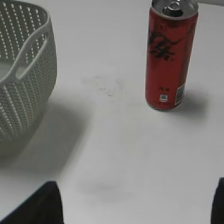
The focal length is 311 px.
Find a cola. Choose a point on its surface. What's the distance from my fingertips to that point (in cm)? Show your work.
Where the fingertips would meet: at (138, 206), depth ≈ 12.1 cm
Cola: at (171, 56), depth ≈ 36.4 cm
Forward = object depth - fingertip depth = 36.4 - 12.1 = 24.3 cm
Right of the fingertips ≈ 3.6 cm
Down from the fingertips ≈ -12.4 cm
Distance = √(forward² + right² + down²) = √(24.3² + 3.6² + (-12.4)²) = 27.5 cm
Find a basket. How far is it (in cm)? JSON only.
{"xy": [1, 95], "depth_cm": 28.5}
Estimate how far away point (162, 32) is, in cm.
34.4
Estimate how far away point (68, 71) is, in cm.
48.4
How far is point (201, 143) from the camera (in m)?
0.400
